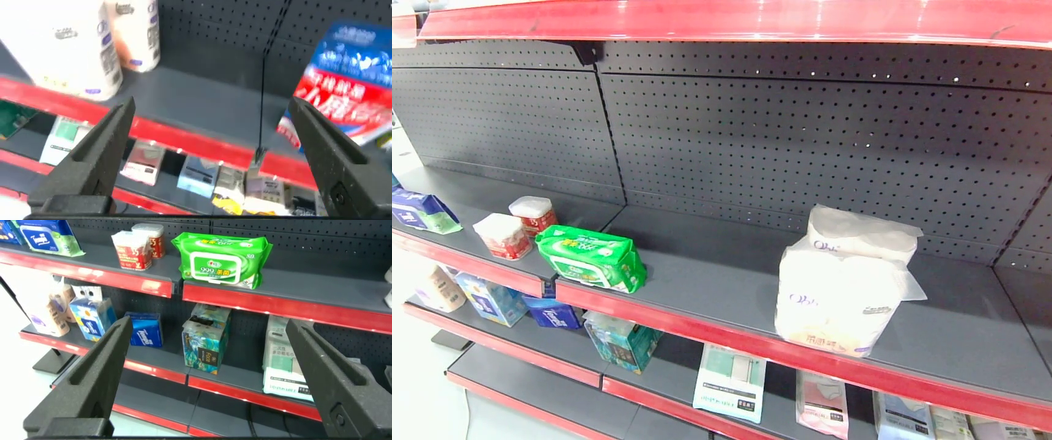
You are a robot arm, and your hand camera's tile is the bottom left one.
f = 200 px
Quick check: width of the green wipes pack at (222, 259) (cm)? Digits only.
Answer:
10.4
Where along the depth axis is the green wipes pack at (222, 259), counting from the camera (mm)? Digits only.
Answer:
424
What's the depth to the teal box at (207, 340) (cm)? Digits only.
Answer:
63.8
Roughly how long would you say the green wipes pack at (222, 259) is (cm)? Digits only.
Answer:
18.4
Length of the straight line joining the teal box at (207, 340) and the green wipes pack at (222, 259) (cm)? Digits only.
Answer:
27.9
